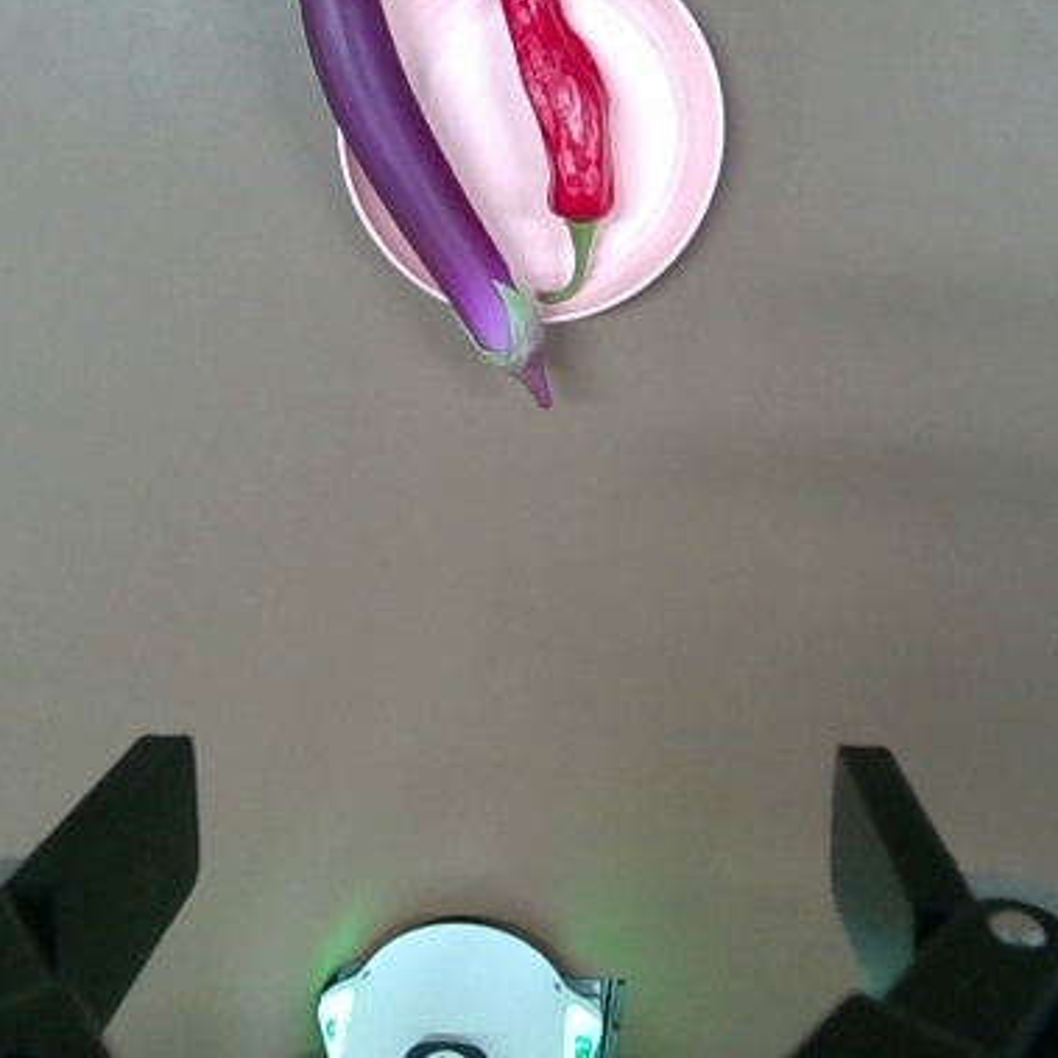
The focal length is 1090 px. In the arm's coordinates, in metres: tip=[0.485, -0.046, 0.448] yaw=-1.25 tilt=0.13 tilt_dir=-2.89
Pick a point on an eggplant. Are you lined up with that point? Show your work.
Eggplant: pixel (347, 32)
Going straight down, the gripper lands at: (571, 334)
Offset right in the image: about -0.099 m
Offset up in the image: about 0.156 m
Image right, in the arm's axes = (cos(yaw), sin(yaw)) = (cos(-1.25), sin(-1.25)) = (0.315, -0.949)
Image up, in the arm's axes = (-sin(yaw), cos(yaw)) = (0.949, 0.315)
Move = offset right * image right + offset up * image up = -0.099 * (0.315, -0.949) + 0.156 * (0.949, 0.315) = (0.117, 0.143) m
Target = tip + move = (0.485, -0.046) + (0.117, 0.143) = (0.602, 0.097) m
Distance to move = sqrt(0.117^2 + 0.143^2) = 0.185 m
Lined up (within 0.02 m)? 0.185 >= 0.02, so no
